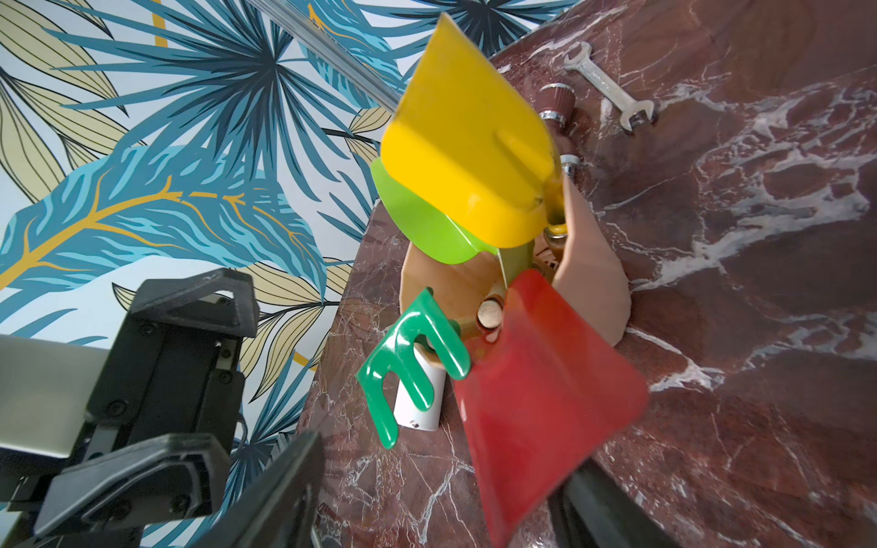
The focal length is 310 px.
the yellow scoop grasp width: 82 mm.
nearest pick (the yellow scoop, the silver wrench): The yellow scoop.
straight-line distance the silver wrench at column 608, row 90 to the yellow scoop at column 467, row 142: 262 mm.
